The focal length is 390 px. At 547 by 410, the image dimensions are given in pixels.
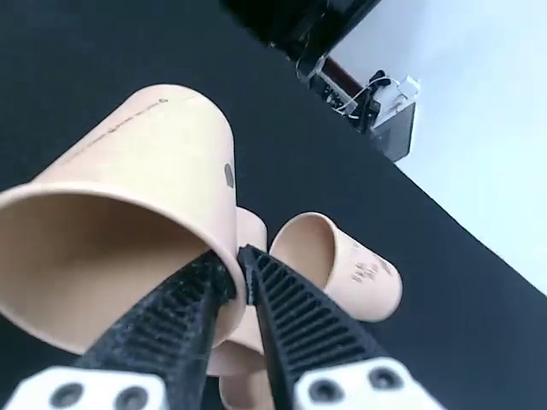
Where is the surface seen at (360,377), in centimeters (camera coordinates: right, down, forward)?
(1.9, 3.6, 7.9)

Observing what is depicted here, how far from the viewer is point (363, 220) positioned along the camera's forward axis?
1.200 feet

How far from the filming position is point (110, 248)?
0.168m

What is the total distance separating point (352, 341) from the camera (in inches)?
3.65

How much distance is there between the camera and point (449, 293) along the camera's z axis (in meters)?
0.390

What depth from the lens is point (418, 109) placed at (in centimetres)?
116.8

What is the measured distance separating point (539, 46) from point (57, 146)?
1022 mm

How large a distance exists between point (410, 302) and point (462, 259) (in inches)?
4.38

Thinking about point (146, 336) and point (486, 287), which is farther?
point (486, 287)

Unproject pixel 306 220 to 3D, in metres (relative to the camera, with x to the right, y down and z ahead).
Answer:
(0.026, 0.015, 0.270)

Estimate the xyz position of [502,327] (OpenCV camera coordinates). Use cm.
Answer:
(24.8, 13.5, 41.3)

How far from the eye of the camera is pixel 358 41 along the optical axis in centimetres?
154.1

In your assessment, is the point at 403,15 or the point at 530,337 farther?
the point at 403,15

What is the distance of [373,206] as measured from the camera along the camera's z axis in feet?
1.256

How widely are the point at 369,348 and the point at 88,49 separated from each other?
0.288m

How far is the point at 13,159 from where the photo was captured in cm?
22.9

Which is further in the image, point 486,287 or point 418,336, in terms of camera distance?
point 486,287

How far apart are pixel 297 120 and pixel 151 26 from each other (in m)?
0.151

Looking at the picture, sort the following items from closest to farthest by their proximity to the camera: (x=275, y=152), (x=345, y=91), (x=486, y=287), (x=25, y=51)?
(x=25, y=51) → (x=275, y=152) → (x=486, y=287) → (x=345, y=91)

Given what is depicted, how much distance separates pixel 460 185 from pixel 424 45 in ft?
2.353

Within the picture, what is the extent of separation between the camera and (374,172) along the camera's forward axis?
405mm

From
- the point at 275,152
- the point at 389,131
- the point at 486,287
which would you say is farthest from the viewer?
the point at 389,131

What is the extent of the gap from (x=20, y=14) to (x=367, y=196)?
319 millimetres
